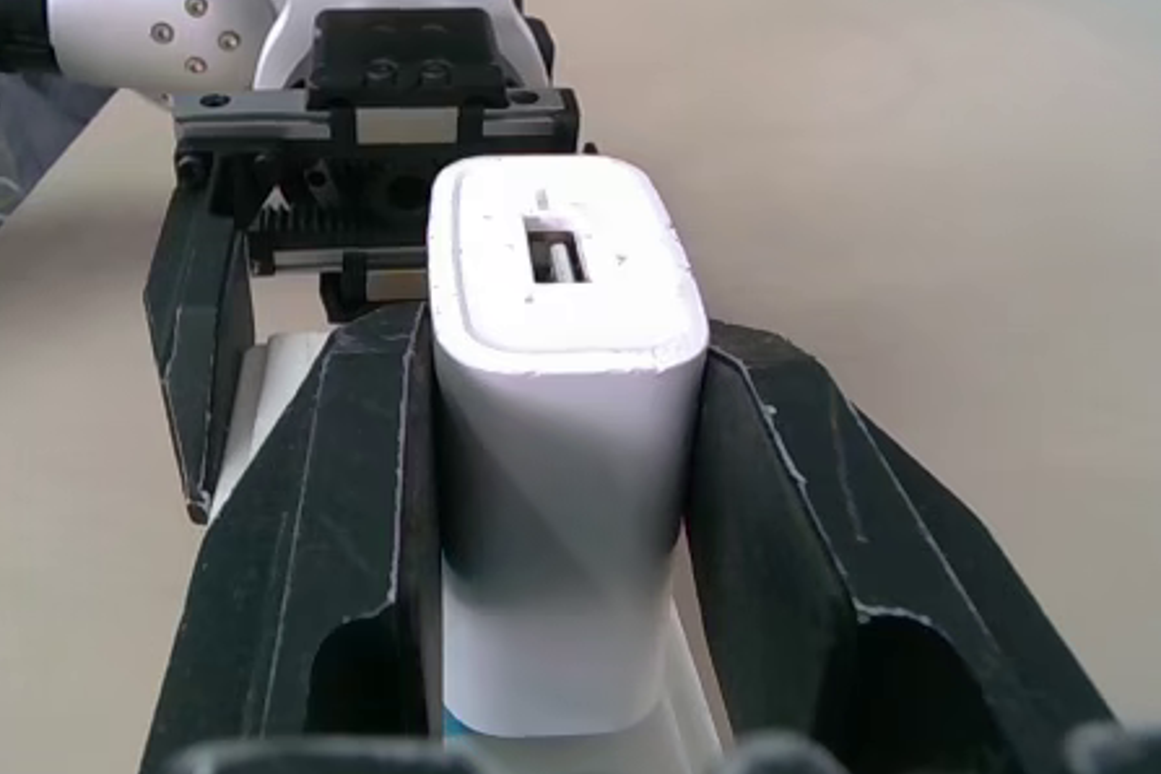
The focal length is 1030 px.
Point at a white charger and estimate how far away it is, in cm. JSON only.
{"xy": [567, 305], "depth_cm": 8.3}
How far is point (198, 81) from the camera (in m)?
0.277
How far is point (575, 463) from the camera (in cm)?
8.4
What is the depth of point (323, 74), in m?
0.186
